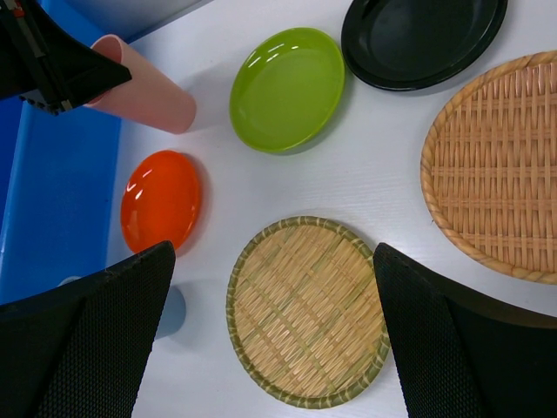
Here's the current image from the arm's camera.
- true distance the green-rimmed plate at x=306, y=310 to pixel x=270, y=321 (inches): 1.7
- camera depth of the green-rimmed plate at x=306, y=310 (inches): 13.3
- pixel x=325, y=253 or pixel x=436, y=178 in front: pixel x=436, y=178
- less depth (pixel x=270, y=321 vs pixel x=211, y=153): pixel x=270, y=321
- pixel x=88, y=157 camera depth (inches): 19.5
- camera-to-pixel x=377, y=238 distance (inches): 12.8
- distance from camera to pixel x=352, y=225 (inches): 13.4
